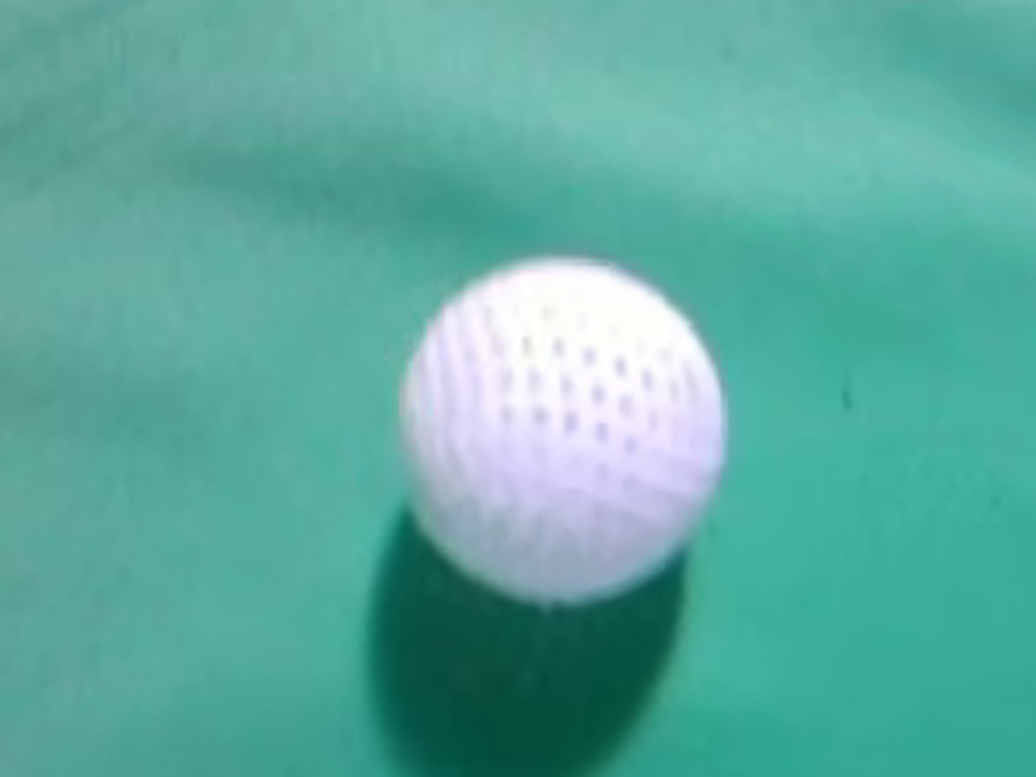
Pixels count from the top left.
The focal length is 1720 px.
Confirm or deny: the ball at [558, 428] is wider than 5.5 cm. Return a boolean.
false
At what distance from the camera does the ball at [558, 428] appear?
approx. 0.192 m
